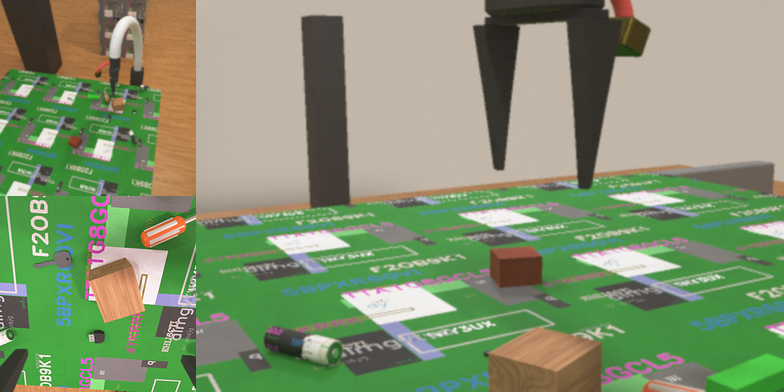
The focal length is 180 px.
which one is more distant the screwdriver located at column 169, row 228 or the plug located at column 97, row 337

plug

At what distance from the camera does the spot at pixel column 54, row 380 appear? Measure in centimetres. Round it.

34

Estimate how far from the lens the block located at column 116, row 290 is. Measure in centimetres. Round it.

21

